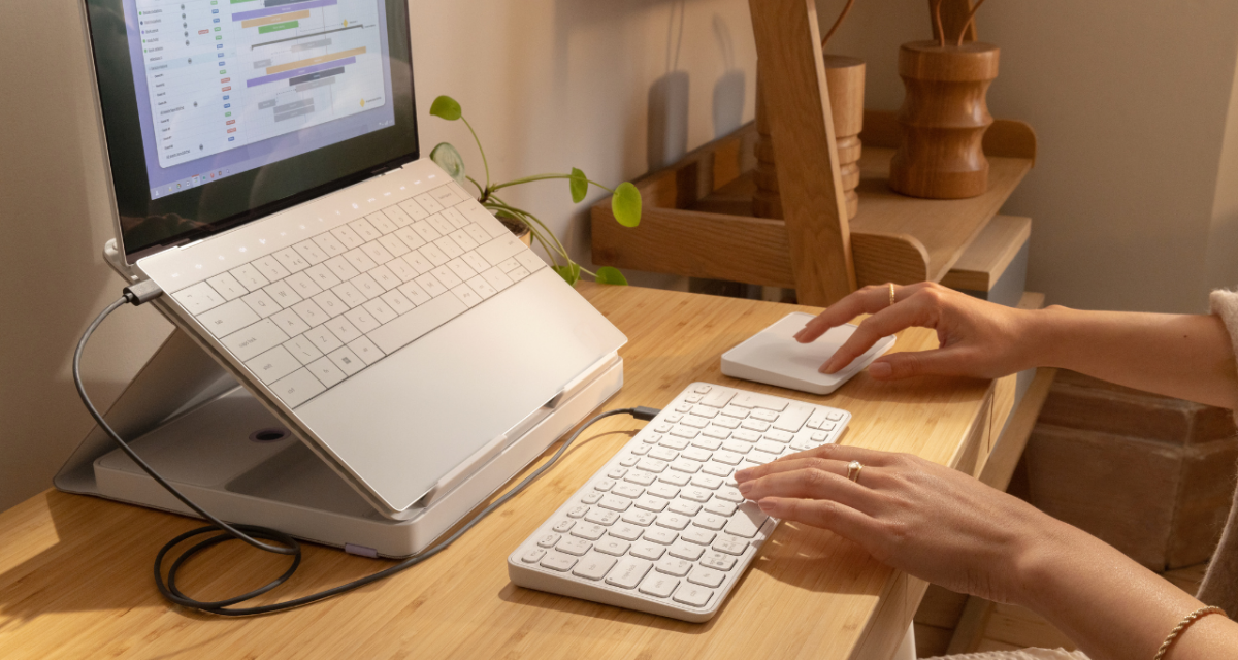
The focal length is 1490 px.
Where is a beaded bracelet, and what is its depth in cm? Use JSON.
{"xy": [1184, 627], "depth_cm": 82.2}
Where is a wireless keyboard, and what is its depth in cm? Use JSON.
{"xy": [674, 506], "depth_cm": 87.1}
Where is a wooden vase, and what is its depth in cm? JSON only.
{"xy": [843, 131], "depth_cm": 150.0}
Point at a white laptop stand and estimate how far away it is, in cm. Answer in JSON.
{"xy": [278, 464], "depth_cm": 90.5}
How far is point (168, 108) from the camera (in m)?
0.83
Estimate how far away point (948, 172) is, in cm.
161.5
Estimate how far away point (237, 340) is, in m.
0.83
